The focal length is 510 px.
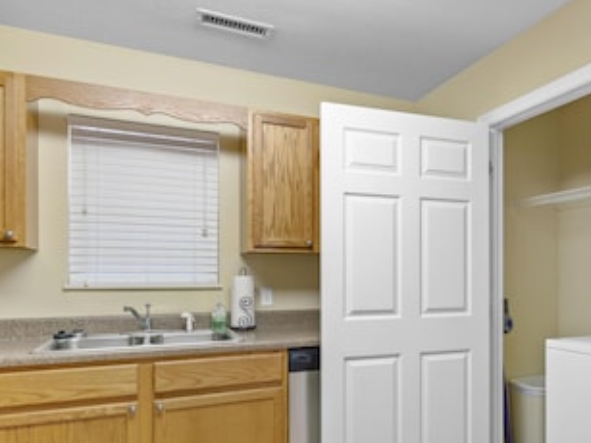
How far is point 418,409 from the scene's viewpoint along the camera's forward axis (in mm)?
2414

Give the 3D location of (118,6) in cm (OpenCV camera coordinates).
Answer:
(-76, -95, 266)

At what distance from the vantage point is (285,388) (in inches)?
94.7

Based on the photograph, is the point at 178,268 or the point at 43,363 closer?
the point at 43,363

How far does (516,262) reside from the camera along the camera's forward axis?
121 inches

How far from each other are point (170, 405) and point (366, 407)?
882 millimetres

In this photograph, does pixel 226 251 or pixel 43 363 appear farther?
pixel 226 251

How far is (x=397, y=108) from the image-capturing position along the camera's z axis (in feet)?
11.8

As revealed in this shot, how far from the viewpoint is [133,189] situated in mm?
3052

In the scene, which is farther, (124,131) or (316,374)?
(124,131)

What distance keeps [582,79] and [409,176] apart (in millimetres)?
891

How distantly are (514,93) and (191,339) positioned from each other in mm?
2102

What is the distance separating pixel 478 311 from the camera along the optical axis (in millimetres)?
2541

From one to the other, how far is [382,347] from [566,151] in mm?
1896

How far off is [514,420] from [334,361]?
132 centimetres

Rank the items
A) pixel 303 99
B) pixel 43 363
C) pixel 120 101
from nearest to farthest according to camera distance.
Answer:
pixel 43 363 < pixel 120 101 < pixel 303 99

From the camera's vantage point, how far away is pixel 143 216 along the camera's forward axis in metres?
3.04

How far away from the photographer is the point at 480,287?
8.38 ft

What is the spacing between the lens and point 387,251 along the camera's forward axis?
8.09 feet

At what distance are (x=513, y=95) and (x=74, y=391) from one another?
7.96 ft

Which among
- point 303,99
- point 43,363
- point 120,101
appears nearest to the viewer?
point 43,363

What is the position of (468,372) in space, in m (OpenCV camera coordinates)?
(0.92, 0.80, 2.49)

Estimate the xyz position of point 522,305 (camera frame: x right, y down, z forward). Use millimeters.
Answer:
(1484, 542, 3041)
